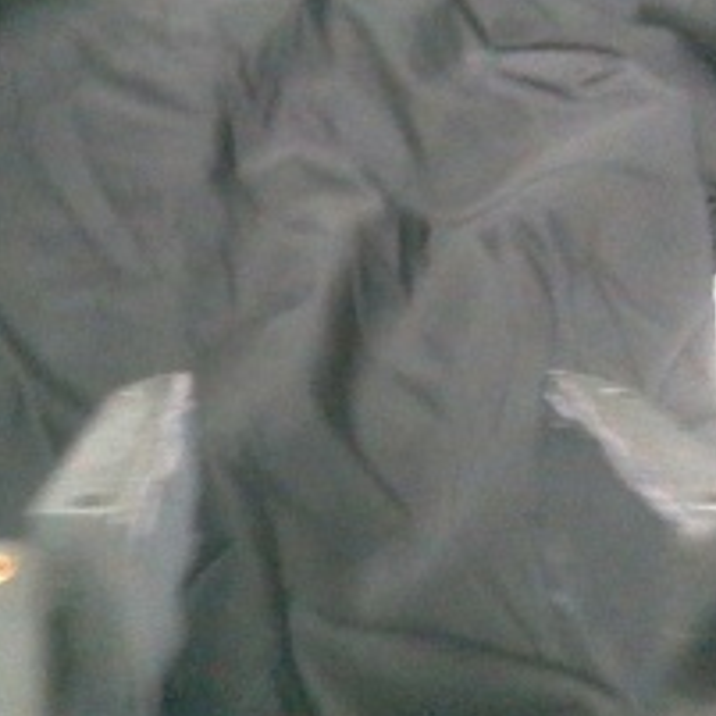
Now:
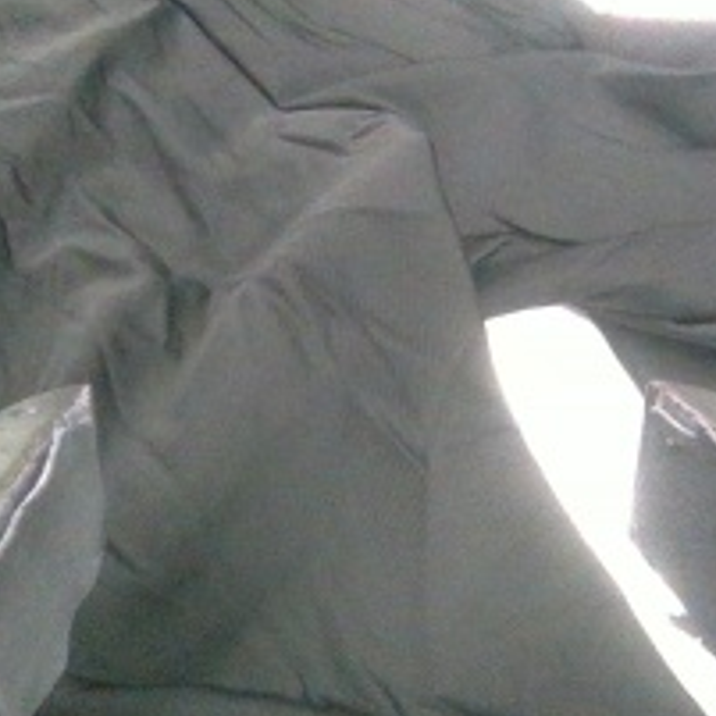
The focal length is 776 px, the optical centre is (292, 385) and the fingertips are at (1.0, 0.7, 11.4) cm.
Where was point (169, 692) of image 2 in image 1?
[408, 637]
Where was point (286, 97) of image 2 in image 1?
[502, 36]
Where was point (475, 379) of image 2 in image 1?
[701, 354]
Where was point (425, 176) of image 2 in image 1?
[677, 135]
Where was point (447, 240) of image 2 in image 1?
[698, 207]
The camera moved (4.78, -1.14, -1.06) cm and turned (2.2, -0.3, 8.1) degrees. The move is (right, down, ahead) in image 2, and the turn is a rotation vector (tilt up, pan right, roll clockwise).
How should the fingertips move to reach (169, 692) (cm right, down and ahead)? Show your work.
In image 1: (408, 637)
Lens distortion: small
With the camera's turn undone = (408, 637) rotated by (-2.2, 0.3, -8.1) degrees = (451, 651)
Parallax in x = 451 - 169 = 282 px
Pixels from centre = 451 - 292 = 159 px
Depth = (focal length * move right - pixels from centre * move ahead) / parallax = (776 * 4.78 - 159 * (-1.06)) / 282 = (3709.28 - (-168.54)) / 282 = 3877.82 / 282 = 13.8 cm
Right of the camera = (x - centre x) * depth / focal length = (169 - 292) * 13.8 / 776 = -2.2 cm
Down from the camera = (y - centre y) * depth / focal length = (692 - 385) * 13.8 / 776 = 5.5 cm
From the fingertips = (right, down, depth) - fingertips = (-2.2, 5.5, 13.8) - (1.0, 0.7, 11.4) = (-3.2, 4.8, 2.4) cm
Between the fingers? no
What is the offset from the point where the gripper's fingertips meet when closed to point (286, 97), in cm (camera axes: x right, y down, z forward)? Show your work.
In image 1: (502, 36)
Lens distortion: small
With the camera's turn undone = (502, 36) rotated by (-2.2, 0.3, -8.1) degrees = (454, 45)
Parallax in x = 454 - 286 = 168 px
Pixels from centre = 454 - 292 = 162 px
Depth = (focal length * move right - pixels from centre * move ahead) / parallax = (776 * 4.78 - 162 * (-1.06)) / 168 = (3709.28 - (-171.72)) / 168 = 3881 / 168 = 23.1 cm
Right of the camera = (x - centre x) * depth / focal length = (286 - 292) * 23.1 / 776 = -0.2 cm
Down from the camera = (y - centre y) * depth / focal length = (97 - 385) * 23.1 / 776 = -8.6 cm
From the fingertips = (right, down, depth) - fingertips = (-0.2, -8.6, 23.1) - (1.0, 0.7, 11.4) = (-1.2, -9.3, 11.7) cm
Between the fingers? no
